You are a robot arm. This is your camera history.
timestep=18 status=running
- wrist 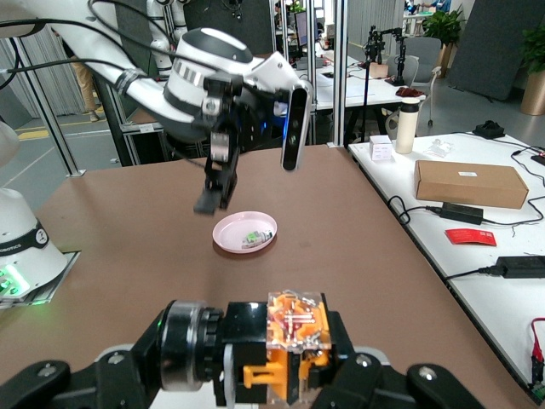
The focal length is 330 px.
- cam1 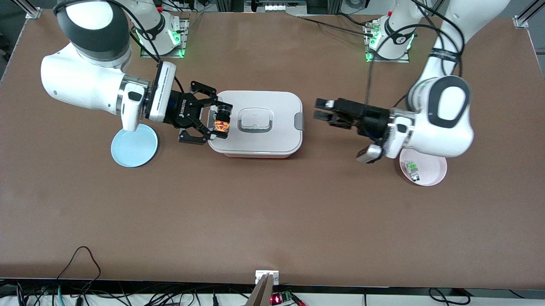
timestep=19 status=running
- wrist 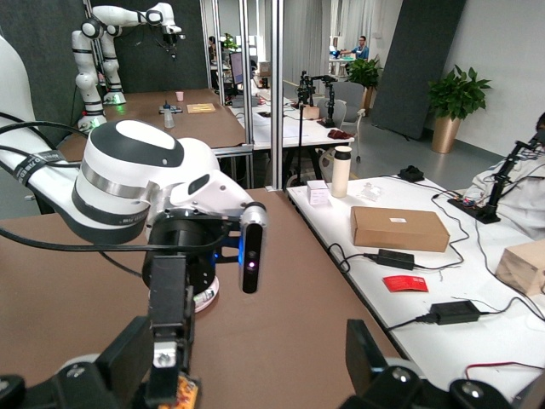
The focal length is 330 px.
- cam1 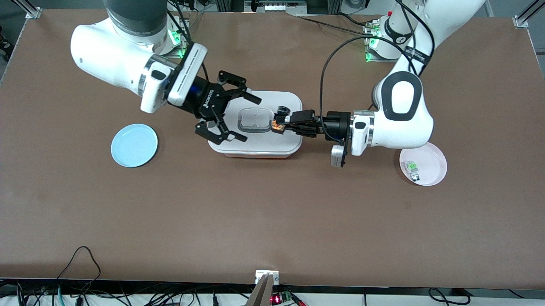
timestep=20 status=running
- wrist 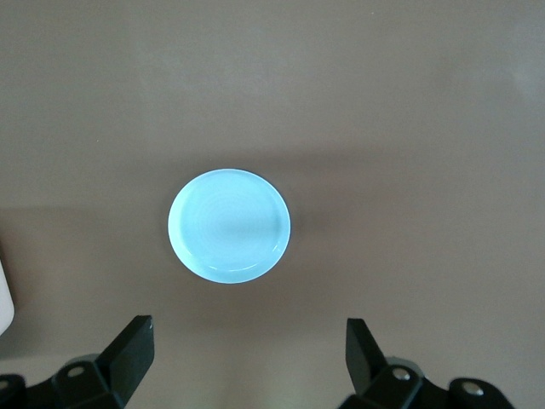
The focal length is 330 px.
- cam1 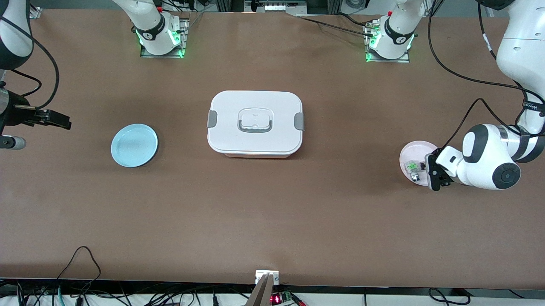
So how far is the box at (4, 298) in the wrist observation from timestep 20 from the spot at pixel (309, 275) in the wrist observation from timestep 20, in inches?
18.7 inches.
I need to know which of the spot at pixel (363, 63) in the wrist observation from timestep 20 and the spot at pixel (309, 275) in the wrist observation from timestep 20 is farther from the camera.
The spot at pixel (309, 275) in the wrist observation from timestep 20.
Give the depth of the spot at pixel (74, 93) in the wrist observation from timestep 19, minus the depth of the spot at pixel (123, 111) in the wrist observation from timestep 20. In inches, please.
79.0 inches.
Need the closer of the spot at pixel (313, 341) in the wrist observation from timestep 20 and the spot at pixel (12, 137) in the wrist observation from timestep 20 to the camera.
The spot at pixel (12, 137) in the wrist observation from timestep 20.
